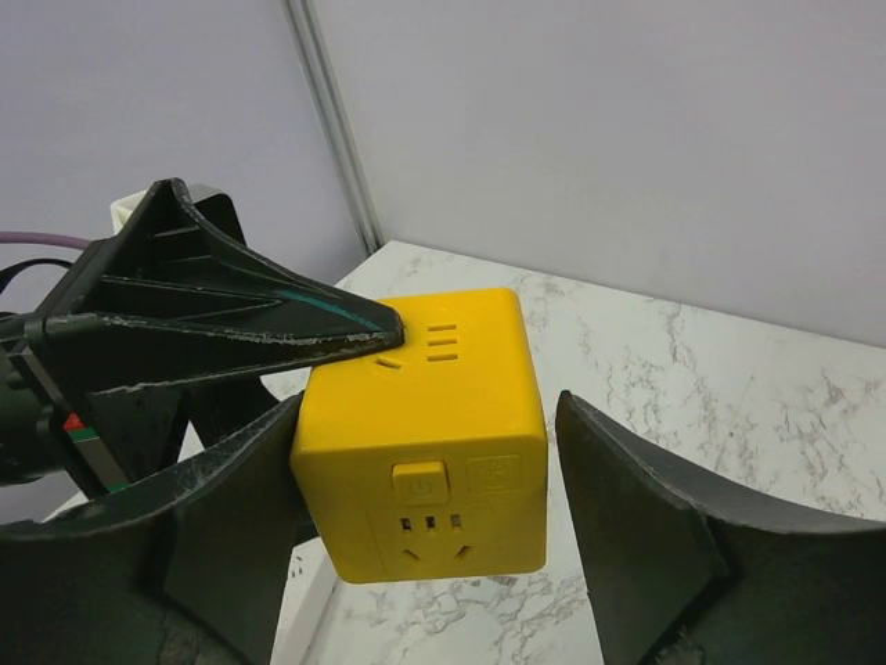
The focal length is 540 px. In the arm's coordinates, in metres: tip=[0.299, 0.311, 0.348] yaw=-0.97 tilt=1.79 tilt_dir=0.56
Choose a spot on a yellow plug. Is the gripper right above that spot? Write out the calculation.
Yellow plug: at (420, 450)
Where the gripper would land: (433, 409)
Gap right in the picture ≈ 0.001 m
Gap up in the picture ≈ -0.027 m
Picture right, in the arm's axes = (cos(yaw), sin(yaw)) = (cos(-0.97), sin(-0.97)) = (0.565, -0.825)
Picture up, in the arm's axes = (-sin(yaw), cos(yaw)) = (0.825, 0.565)
Move = gap right · picture right + gap up · picture up = 0.001 · (0.565, -0.825) + (-0.027) · (0.825, 0.565) = (-0.022, -0.016) m
Goal = tip + move = (0.299, 0.311) + (-0.022, -0.016) = (0.277, 0.295) m
Distance to move = √((-0.022)² + (-0.016)²) = 0.027 m
Lined up (within 0.02 m)? 0.027 ≥ 0.02, so no
